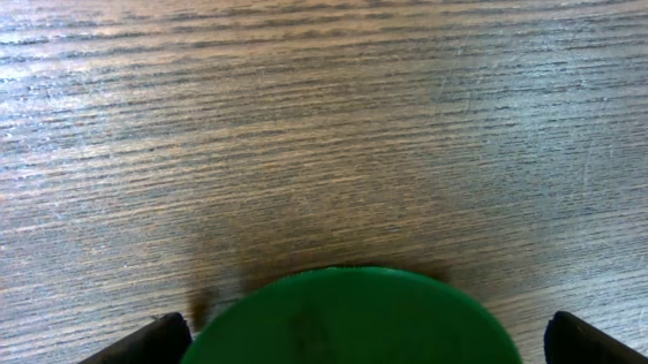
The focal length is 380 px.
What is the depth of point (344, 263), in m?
0.107
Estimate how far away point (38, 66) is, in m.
0.078
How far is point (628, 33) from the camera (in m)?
0.104
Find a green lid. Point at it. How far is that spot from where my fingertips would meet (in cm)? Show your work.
Where the fingertips would meet: at (366, 333), depth ≈ 9.5 cm
Green lid: at (358, 338), depth ≈ 9.2 cm
Ahead = object depth - fingertip depth = 9.2 - 9.5 = -0.3 cm
Right of the fingertips ≈ -0.2 cm
Down from the fingertips ≈ 0.0 cm
Straight-line distance = √(ahead² + right² + down²) = √((-0.3)² + (-0.2)² + 0.0²) = 0.4 cm
